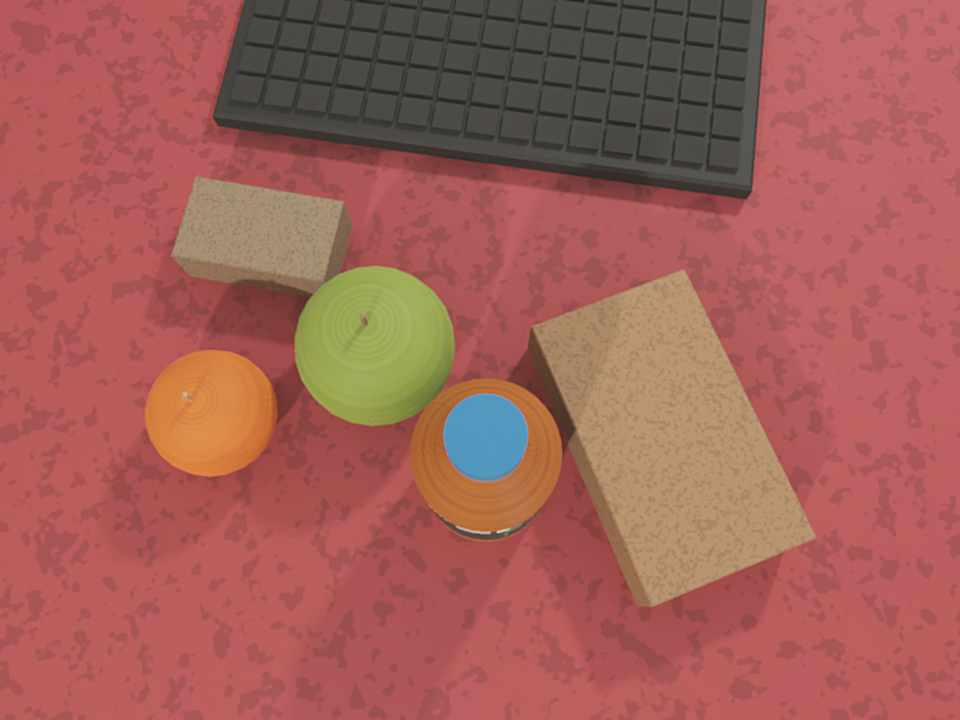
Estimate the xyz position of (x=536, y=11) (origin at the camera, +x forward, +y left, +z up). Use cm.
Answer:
(46.7, -3.2, 20.0)

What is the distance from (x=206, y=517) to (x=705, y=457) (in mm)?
246

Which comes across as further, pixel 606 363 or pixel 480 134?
pixel 480 134

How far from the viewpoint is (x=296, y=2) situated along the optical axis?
18.51 inches

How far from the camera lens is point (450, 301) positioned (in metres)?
0.439

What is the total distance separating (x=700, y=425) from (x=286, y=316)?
8.70 inches

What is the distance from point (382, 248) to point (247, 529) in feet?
0.537

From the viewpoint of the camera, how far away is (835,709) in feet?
1.257

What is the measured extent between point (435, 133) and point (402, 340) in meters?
0.146

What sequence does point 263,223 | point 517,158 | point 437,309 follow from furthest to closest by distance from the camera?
1. point 517,158
2. point 263,223
3. point 437,309

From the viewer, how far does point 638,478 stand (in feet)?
1.228

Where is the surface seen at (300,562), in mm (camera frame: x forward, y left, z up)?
(403, 89, -100)

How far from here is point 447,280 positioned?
44.2 cm

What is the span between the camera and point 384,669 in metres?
0.389

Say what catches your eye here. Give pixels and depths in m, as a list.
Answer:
- bottle (486, 458): 0.287 m

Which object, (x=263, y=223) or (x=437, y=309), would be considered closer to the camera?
(x=437, y=309)

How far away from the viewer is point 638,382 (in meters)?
0.386

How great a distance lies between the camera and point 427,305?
37.5 centimetres
